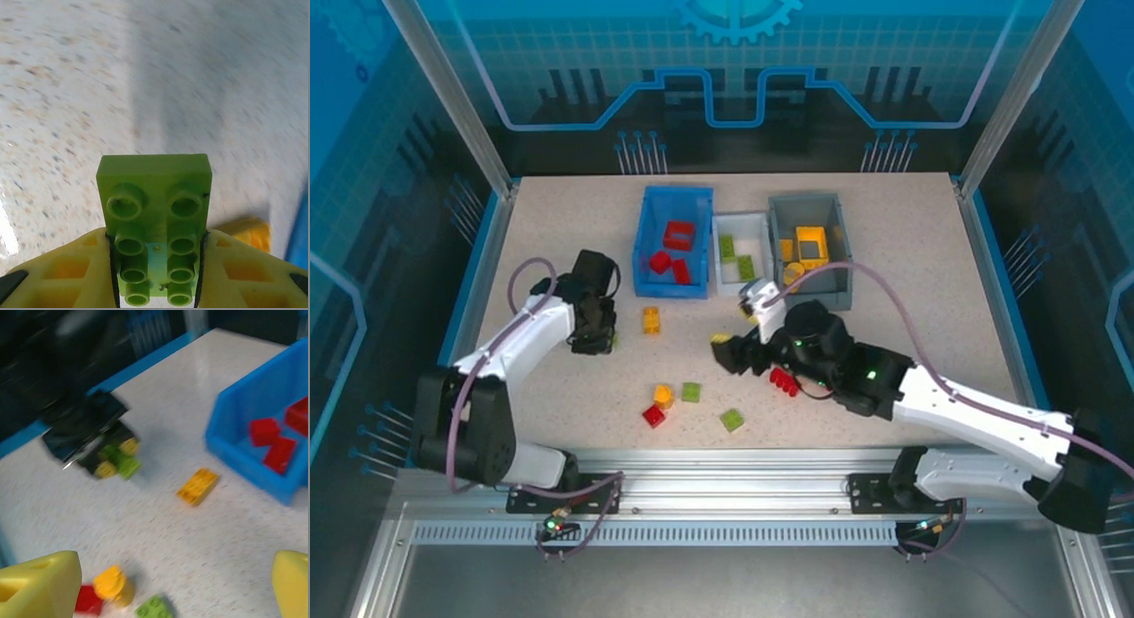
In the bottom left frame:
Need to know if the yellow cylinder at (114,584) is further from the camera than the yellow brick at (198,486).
no
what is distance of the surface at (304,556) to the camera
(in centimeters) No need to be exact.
Close to 8cm.
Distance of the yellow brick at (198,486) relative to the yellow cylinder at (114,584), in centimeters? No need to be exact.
They're about 17cm apart.
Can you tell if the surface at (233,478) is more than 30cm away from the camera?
yes
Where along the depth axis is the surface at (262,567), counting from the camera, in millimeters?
Somewhere near 320mm.
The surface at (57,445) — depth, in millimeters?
About 317mm.
